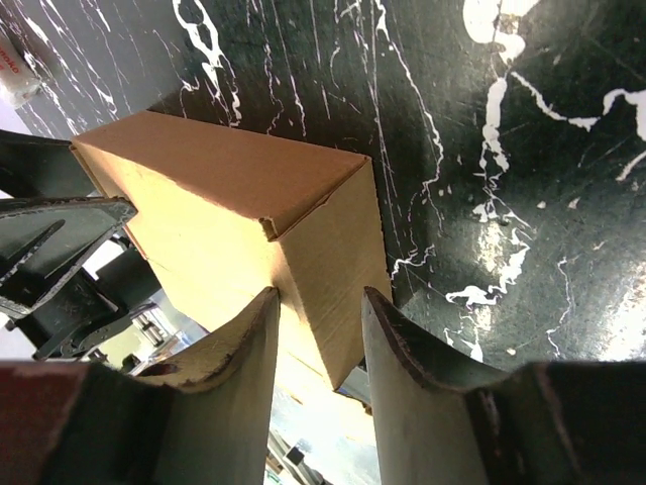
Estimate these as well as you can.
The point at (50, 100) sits 0.389 m from the camera.
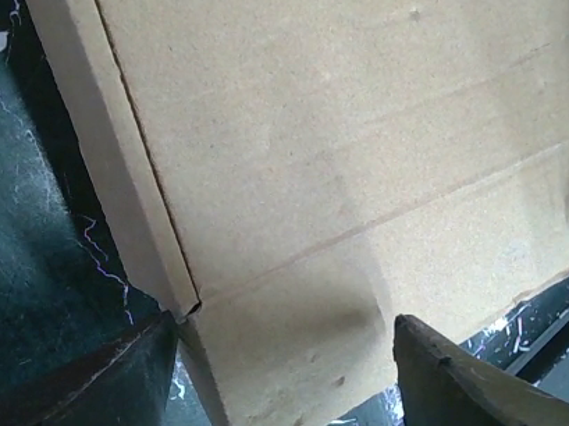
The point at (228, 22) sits 0.128 m from the camera.
